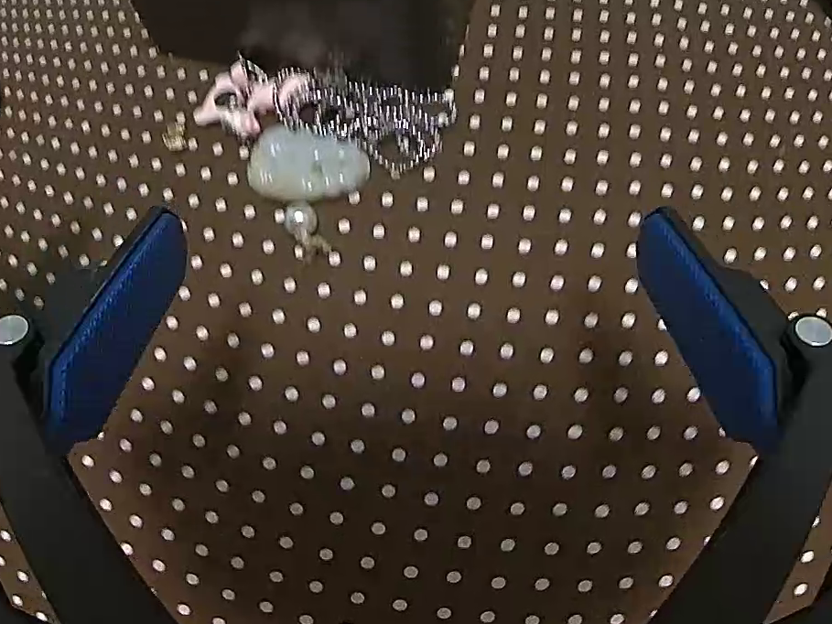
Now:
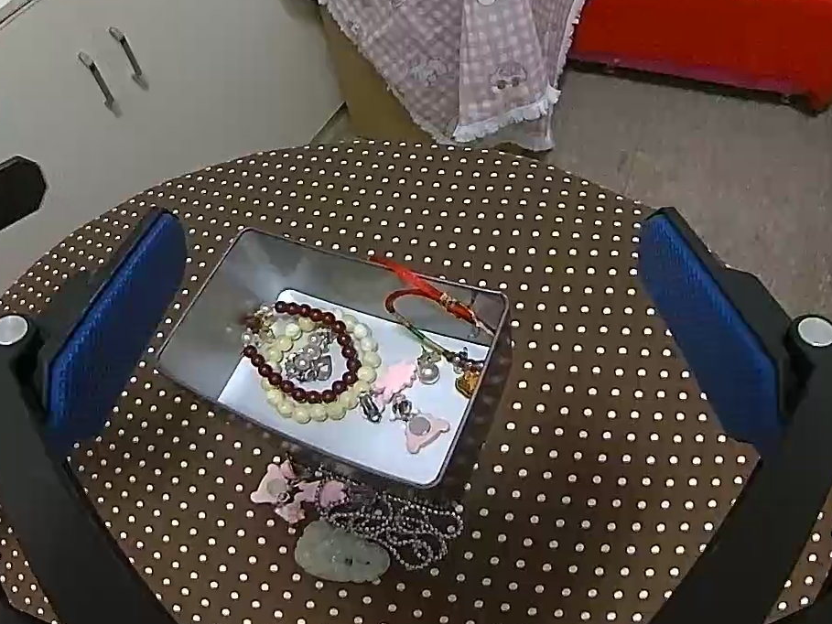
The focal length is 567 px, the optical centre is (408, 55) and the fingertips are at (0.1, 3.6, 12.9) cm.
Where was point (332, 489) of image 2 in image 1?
[293, 86]
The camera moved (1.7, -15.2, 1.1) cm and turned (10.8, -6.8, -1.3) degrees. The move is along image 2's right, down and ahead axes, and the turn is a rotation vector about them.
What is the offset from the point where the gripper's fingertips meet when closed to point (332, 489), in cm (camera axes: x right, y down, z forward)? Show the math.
Match in image 1: (293, 86)
Lens distortion: too large to triangulate
Depth ≈ 20.7 cm
Right of the camera ≈ -3.6 cm
Down from the camera ≈ 20.5 cm
From the fingertips = (right, down, depth) − fingertips = (-3.6, 20.5, 20.7) − (0.1, 3.6, 12.9) = (-3.7, 16.9, 7.8) cm
Between the fingers? no
